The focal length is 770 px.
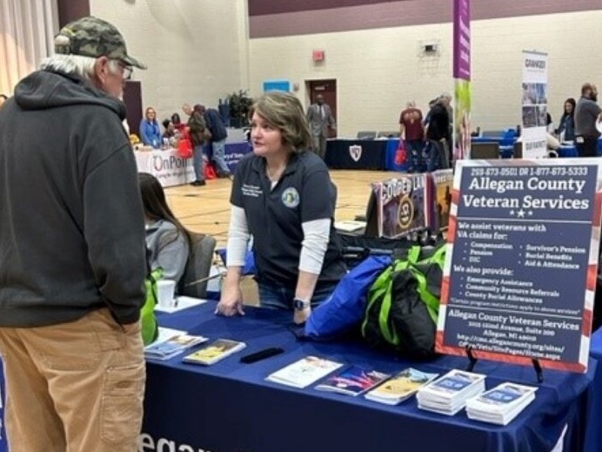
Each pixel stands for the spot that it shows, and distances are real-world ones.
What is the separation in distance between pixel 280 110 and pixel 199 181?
33.5 feet

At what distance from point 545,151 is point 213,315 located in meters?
3.04

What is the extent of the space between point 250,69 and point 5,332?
51.6 feet

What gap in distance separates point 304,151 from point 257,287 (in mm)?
585

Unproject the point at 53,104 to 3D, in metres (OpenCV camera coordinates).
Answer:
(-0.50, -0.25, 1.56)

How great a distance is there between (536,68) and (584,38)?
992cm

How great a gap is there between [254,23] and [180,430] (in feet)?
51.2

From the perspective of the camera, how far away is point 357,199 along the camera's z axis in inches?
389

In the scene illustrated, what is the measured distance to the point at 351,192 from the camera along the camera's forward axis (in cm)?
1064

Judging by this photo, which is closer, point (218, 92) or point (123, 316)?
point (123, 316)

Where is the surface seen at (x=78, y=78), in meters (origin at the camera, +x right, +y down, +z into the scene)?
(-0.47, -0.31, 1.63)

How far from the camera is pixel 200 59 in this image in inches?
615

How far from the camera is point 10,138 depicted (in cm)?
159

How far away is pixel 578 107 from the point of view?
10.4 metres

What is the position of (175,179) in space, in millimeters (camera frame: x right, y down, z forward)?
(-2019, -741, 12355)

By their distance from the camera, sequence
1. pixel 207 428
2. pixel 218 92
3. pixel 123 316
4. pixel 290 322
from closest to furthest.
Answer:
pixel 123 316, pixel 207 428, pixel 290 322, pixel 218 92

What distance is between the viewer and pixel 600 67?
13280mm

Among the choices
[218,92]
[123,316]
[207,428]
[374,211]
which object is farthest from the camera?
[218,92]

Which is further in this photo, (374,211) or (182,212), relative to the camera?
(182,212)

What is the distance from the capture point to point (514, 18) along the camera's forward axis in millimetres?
13938

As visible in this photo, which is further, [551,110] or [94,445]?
[551,110]

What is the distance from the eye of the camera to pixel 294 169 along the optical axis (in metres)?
2.31

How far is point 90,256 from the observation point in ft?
5.11
